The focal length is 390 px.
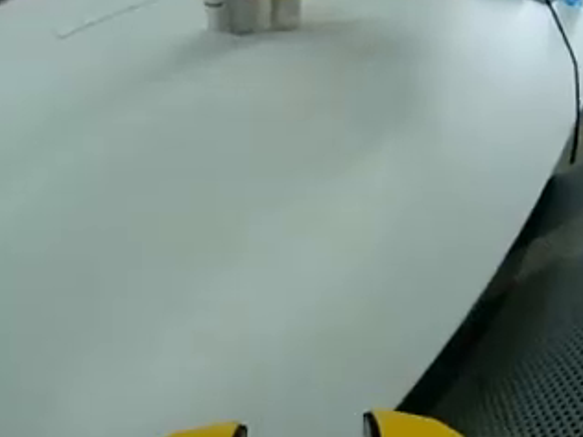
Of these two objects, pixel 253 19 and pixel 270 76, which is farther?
pixel 253 19

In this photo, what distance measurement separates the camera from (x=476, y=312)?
7.63 inches

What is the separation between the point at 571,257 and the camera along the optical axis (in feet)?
0.614

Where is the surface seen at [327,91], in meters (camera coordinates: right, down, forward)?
(0.029, -0.106, 0.313)

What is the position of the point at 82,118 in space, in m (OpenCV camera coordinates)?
(-0.179, -0.087, 0.294)

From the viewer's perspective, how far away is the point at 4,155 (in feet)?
0.875

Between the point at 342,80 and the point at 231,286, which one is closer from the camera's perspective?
the point at 231,286

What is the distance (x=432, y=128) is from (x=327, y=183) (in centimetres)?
10.8

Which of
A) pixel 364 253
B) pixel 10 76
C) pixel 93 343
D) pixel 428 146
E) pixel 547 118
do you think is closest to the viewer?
pixel 93 343

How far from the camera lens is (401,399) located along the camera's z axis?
6.07 inches

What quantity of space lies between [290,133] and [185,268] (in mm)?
126

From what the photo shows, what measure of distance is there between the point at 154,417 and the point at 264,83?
0.268 meters

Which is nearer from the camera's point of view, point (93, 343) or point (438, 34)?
point (93, 343)

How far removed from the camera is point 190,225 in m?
0.217

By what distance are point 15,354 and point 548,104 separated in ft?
1.590

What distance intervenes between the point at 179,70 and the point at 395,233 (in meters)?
0.253

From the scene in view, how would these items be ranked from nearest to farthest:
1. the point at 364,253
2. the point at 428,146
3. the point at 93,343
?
the point at 93,343 < the point at 364,253 < the point at 428,146

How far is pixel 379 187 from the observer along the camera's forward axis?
0.785 ft

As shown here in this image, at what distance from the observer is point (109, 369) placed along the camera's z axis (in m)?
0.160

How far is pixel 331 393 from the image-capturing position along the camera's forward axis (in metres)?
0.157

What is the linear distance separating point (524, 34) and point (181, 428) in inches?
25.27

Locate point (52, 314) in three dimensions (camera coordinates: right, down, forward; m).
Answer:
(-0.129, 0.050, 0.177)

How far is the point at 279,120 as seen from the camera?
283mm
